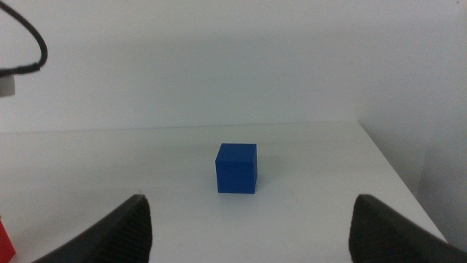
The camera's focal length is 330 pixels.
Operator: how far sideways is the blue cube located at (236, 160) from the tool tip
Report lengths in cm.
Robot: left 0.5
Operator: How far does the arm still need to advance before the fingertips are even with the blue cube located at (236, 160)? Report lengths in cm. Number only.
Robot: 28.3
